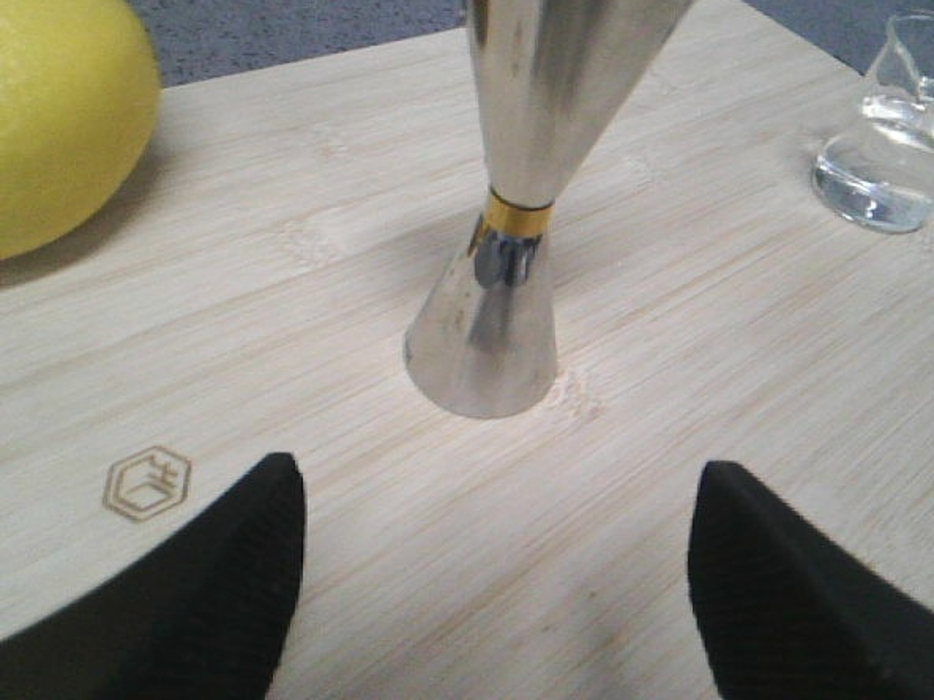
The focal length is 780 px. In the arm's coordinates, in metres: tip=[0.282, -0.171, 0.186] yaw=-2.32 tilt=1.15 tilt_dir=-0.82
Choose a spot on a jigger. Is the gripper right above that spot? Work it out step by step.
Jigger: at (570, 21)
Going straight down, the gripper lands at: (450, 651)
Offset right in the image ≈ 0.001 m
Offset up in the image ≈ 0.054 m
Image right, in the arm's axes = (cos(yaw), sin(yaw)) = (cos(-2.32), sin(-2.32)) = (-0.681, -0.732)
Image up, in the arm's axes = (-sin(yaw), cos(yaw)) = (0.732, -0.681)
Move = offset right · image right + offset up · image up = 0.001 · (-0.681, -0.732) + 0.054 · (0.732, -0.681) = (0.039, -0.038) m
New position = tip + move = (0.282, -0.171) + (0.039, -0.038) = (0.321, -0.209) m
Distance to move = √(0.039² + (-0.038)²) = 0.054 m
Lined up (within 0.02 m)? 0.054 ≥ 0.02, so no
